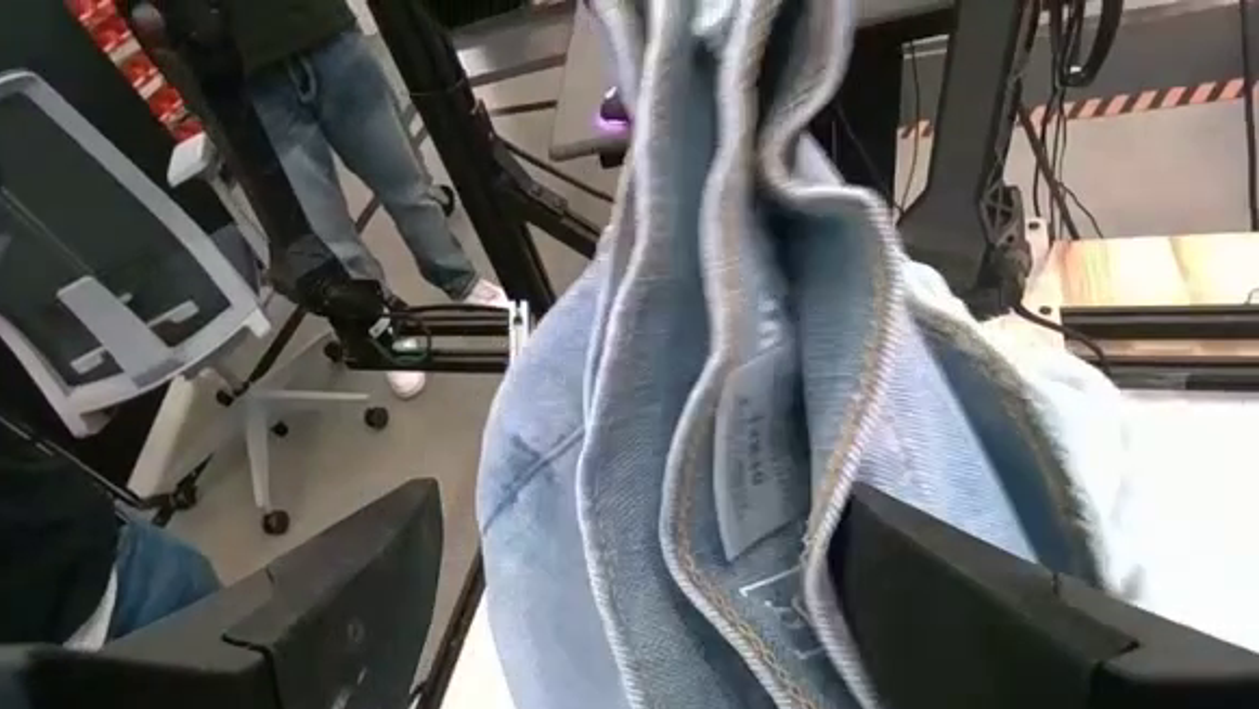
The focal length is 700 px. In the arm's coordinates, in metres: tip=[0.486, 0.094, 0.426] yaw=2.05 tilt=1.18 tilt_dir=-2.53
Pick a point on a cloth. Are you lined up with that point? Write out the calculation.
Cloth: at (742, 697)
Spot straight below the gripper: (638, 514)
Offset right in the picture ≈ 0.010 m
Offset up in the picture ≈ -0.018 m
Picture right, in the arm's axes = (cos(yaw), sin(yaw)) = (cos(2.05), sin(2.05)) = (-0.461, 0.887)
Picture up, in the arm's axes = (-sin(yaw), cos(yaw)) = (-0.887, -0.461)
Move = offset right * picture right + offset up * picture up = 0.010 * (-0.461, 0.887) + (-0.018) * (-0.887, -0.461) = (0.011, 0.017) m
Goal = tip + move = (0.486, 0.094) + (0.011, 0.017) = (0.497, 0.111) m
Length of the move = sqrt(0.011^2 + 0.017^2) = 0.02025 m
Lined up (within 0.02 m)? 0.02025 >= 0.02, so no
